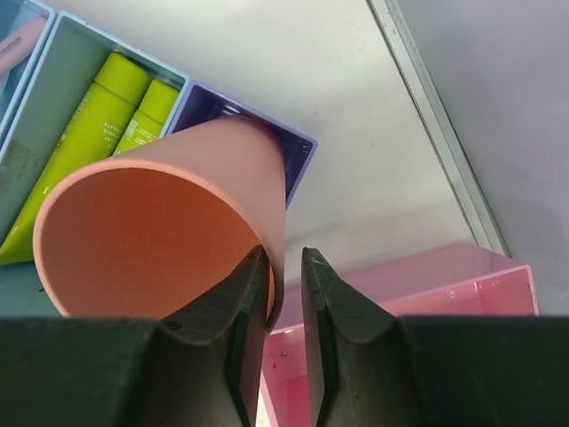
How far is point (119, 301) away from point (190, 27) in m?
0.19

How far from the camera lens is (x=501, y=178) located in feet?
0.93

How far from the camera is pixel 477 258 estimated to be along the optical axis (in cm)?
24.9

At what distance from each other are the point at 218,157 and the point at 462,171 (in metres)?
0.23

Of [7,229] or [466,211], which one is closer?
[7,229]

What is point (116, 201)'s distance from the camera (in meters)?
0.16

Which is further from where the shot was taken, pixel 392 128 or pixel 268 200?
pixel 392 128

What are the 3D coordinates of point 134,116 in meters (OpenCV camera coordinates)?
(-0.094, -0.061, 0.243)

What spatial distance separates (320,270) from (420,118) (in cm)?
20.6

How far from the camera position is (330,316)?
0.08 m

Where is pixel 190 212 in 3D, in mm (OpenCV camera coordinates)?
(-50, -1, 208)

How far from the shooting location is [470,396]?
0.097ft

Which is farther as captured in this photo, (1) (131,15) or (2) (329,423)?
(1) (131,15)

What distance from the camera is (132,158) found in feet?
0.38

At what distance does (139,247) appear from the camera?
17.5 cm

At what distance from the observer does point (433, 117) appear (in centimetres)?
28.9

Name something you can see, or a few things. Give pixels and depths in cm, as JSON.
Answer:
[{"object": "orange cup", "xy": [157, 220], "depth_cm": 18.7}]

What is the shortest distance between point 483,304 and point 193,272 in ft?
0.72
